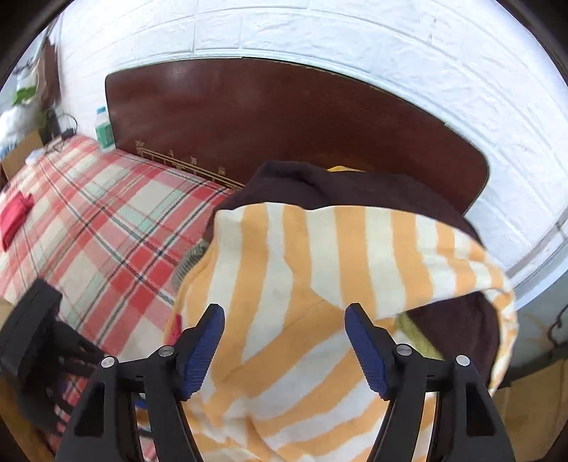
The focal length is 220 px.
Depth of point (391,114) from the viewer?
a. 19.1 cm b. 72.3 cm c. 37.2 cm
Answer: a
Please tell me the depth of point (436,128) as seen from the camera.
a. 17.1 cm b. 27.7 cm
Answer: a
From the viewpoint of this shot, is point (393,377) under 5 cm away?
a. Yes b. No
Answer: b
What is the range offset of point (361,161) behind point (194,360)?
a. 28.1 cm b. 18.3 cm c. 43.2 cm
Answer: b
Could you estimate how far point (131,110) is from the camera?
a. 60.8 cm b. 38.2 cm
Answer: b
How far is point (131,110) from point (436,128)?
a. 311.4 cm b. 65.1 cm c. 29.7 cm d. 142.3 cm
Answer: b
